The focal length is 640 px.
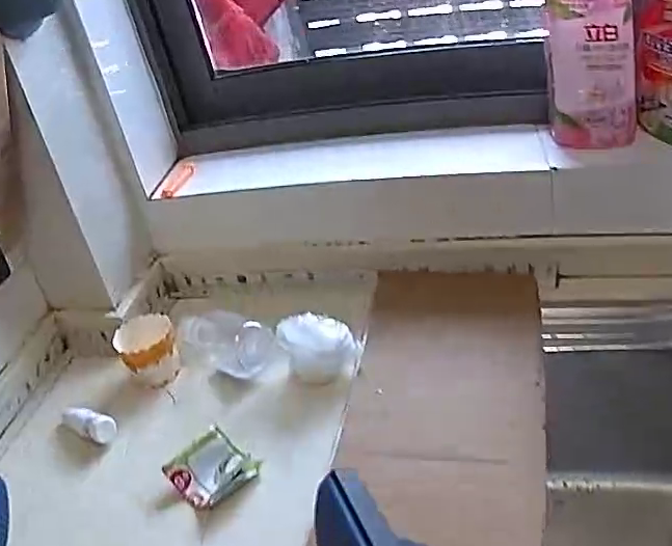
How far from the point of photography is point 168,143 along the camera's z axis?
0.725m

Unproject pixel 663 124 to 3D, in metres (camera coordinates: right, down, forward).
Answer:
(0.345, -0.151, 0.579)

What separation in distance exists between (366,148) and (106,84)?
11.04 inches

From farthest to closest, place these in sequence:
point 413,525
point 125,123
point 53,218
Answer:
point 125,123 → point 53,218 → point 413,525

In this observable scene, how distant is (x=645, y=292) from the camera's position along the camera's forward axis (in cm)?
58.6

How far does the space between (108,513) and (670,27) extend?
2.177 ft

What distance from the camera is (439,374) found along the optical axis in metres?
0.526

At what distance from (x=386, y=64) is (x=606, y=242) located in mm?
309

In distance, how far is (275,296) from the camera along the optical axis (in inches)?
26.35

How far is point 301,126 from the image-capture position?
0.714 meters

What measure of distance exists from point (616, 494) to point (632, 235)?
10.48 inches

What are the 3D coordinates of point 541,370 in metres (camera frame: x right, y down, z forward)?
(0.177, 0.077, 0.513)

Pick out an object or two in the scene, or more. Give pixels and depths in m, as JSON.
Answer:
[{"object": "white crumpled wad", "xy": [319, 343], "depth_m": 0.525}, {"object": "yellow paper cup", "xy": [148, 348], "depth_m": 0.553}]

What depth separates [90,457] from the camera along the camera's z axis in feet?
1.659

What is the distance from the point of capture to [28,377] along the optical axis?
1.920 ft

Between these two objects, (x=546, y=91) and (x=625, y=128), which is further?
(x=546, y=91)

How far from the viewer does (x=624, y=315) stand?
565 millimetres

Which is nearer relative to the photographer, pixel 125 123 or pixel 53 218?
pixel 53 218
